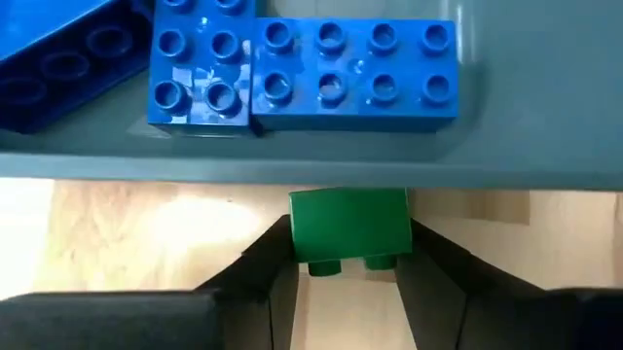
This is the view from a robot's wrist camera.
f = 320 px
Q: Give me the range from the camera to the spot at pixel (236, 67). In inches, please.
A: 3.7 in from the camera.
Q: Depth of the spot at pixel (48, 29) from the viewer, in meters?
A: Its depth is about 0.084 m.
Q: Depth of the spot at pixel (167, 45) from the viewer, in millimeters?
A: Its depth is about 94 mm.
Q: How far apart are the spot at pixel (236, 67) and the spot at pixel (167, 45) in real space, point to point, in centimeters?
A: Close to 2.2 cm.
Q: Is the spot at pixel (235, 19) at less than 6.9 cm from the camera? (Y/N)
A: N.
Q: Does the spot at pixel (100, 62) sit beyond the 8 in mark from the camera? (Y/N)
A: N.
